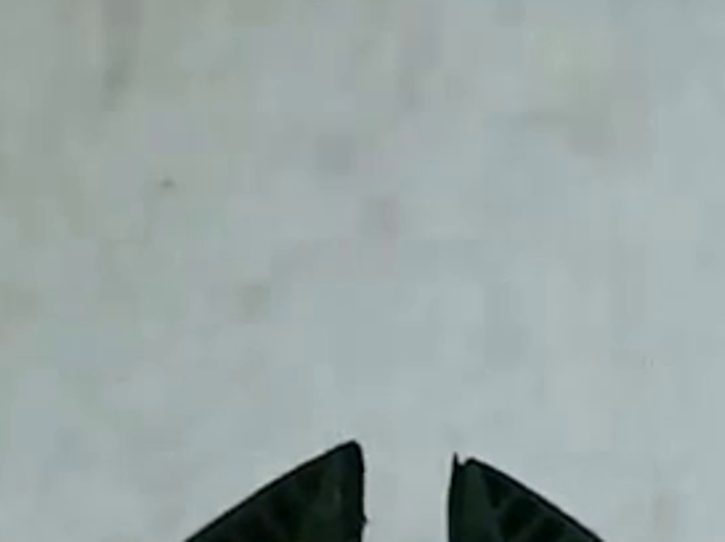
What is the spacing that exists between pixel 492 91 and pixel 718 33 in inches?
1.72

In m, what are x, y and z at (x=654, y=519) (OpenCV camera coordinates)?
(0.060, 0.051, 0.242)

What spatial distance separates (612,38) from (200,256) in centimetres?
8.5

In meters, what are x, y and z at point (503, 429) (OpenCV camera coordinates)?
(0.028, 0.031, 0.234)

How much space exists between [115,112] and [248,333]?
4.6 centimetres

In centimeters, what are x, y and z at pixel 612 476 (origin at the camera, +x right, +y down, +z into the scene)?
(5.0, 4.2, 23.9)

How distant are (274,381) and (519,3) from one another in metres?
0.082

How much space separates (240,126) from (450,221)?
0.138 feet

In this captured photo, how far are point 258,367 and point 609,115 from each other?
0.264 feet

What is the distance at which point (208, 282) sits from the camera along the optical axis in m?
0.222

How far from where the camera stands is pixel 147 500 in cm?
22.8

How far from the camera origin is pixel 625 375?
235 millimetres

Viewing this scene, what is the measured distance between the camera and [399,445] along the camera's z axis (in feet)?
0.762

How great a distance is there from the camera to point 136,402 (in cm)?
22.5

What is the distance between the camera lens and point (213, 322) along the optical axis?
0.734 ft

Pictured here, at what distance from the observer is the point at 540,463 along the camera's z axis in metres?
0.236

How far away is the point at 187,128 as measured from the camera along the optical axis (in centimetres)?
21.7

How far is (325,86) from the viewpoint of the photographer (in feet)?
0.716
